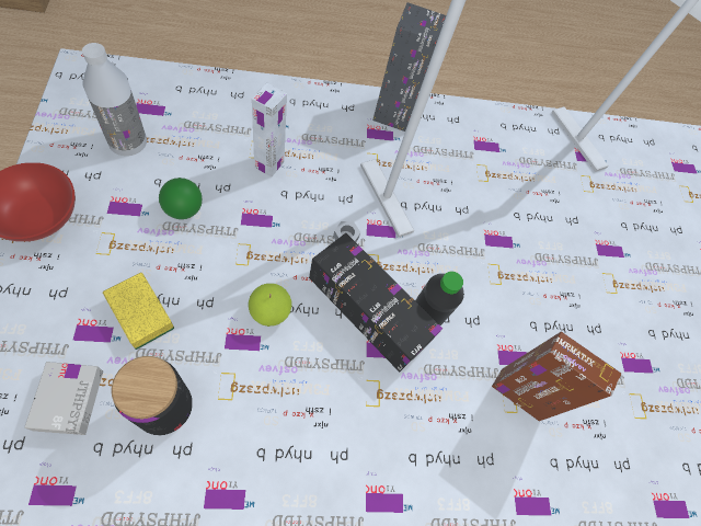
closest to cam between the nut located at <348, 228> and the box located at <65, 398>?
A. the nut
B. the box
B.
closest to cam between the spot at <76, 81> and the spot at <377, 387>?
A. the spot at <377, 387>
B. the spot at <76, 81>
A.
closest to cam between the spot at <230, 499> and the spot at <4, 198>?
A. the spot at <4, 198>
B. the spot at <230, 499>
B.
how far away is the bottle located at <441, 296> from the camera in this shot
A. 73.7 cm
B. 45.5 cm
A.
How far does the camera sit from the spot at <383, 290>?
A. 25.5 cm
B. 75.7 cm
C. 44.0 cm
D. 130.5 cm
B.
